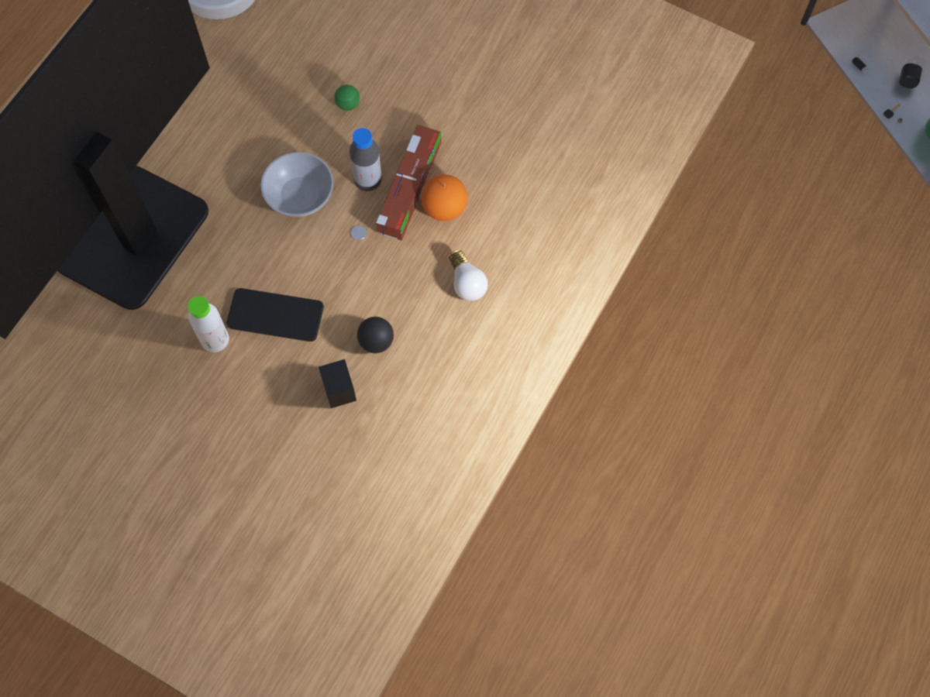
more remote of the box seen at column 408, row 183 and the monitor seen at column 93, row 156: the box
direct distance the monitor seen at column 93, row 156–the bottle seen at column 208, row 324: 29 centimeters
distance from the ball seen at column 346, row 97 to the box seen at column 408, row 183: 19 centimeters
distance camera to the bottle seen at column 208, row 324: 176 centimeters
